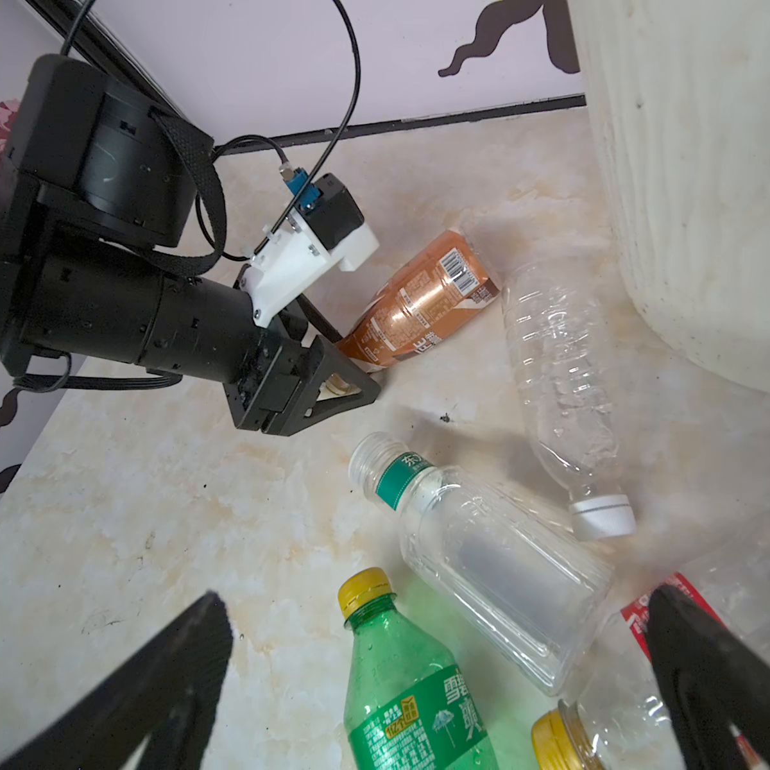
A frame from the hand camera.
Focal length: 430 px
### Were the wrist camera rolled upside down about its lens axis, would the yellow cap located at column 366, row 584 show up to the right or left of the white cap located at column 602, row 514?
right

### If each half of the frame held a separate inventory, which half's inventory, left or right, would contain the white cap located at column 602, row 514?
right

